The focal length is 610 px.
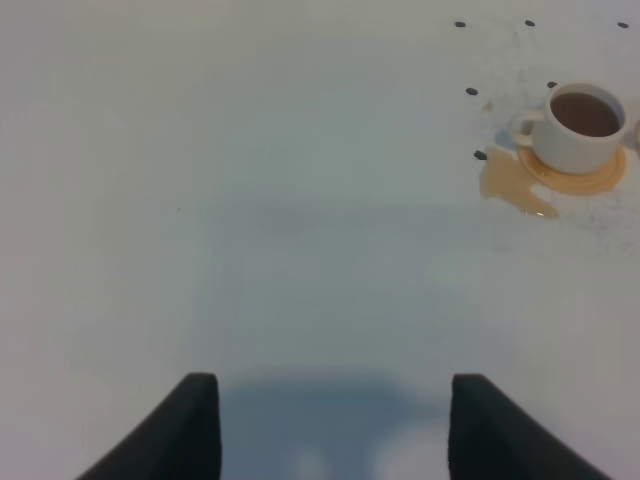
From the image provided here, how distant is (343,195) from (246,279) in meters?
0.084

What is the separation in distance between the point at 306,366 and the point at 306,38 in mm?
275

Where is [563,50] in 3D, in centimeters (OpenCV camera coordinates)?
(18.6, -14.2, 46.7)

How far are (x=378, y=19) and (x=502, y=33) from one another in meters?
0.098

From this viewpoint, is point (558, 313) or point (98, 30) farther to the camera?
point (98, 30)

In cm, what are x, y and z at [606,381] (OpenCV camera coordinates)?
(14.5, 7.3, 31.0)

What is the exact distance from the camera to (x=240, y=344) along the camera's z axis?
32.1 centimetres

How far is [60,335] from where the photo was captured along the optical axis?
0.325 m

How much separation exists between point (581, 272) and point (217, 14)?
33.9cm

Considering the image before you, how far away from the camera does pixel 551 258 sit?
0.354m

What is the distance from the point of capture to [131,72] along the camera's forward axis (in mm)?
452

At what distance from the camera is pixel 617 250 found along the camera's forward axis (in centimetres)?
35.8

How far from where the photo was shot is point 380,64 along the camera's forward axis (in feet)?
1.504

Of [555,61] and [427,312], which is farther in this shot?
[555,61]

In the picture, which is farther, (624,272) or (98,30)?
(98,30)

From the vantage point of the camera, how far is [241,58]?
1.518 feet

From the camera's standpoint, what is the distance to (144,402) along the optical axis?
30.3 centimetres

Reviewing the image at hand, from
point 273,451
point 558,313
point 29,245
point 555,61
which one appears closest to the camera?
point 273,451

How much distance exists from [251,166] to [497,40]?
0.225m

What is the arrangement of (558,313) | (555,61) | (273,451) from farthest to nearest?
(555,61), (558,313), (273,451)

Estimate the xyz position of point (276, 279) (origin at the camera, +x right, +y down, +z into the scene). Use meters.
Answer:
(-0.024, 0.024, 0.345)

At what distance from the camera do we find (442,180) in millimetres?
390

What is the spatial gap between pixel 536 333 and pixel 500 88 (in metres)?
0.197
